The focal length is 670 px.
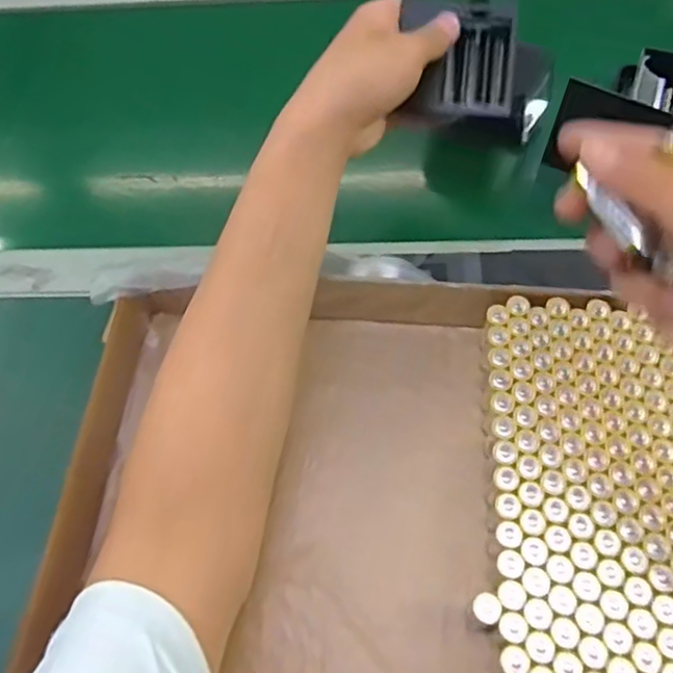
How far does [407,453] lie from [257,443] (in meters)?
0.114

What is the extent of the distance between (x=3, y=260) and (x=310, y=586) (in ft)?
1.069

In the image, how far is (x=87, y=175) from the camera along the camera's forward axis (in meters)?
1.560

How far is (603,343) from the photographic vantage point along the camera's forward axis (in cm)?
40.8

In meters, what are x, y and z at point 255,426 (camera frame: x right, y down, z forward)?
(-0.044, 0.047, 0.372)

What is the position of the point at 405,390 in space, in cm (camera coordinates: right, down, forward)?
(4.6, 3.4, 46.1)

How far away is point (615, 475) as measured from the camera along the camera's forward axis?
0.378 metres

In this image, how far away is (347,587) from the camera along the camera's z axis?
1.351ft

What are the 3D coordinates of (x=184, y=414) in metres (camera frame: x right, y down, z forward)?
(-0.080, 0.039, 0.358)

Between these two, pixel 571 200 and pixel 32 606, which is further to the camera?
pixel 32 606

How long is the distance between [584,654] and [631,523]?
0.068 metres

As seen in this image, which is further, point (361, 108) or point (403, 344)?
point (403, 344)

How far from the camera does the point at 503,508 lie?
14.78 inches

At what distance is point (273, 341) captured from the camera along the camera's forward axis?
37.6 centimetres

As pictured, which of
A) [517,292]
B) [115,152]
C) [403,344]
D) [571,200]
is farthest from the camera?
[115,152]

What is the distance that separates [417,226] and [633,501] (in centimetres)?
46.3

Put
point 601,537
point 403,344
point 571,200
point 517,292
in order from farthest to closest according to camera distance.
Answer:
point 403,344 > point 517,292 > point 601,537 > point 571,200

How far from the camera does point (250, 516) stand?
0.382 m

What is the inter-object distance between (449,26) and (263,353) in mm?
245

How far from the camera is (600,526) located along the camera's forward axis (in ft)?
1.202

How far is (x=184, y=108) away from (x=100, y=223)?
350 mm

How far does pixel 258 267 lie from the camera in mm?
374
